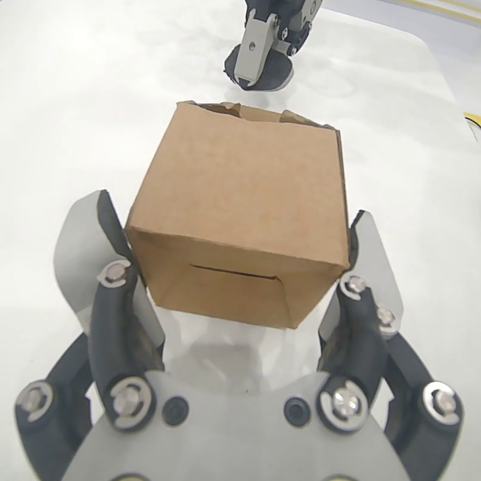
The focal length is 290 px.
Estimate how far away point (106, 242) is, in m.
0.093
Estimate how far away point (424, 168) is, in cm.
26.4
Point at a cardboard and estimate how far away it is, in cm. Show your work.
Pixel: (237, 226)
Endpoints: (136, 197), (348, 229)
Apparent size = √((348 − 136)² + (229 − 197)²) = 214 px
Real size ≈ 7.6 cm
Depth = focal length × real size / apparent size = 290 × 7.6 / 214 = 10.3 cm
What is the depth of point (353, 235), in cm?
10.3
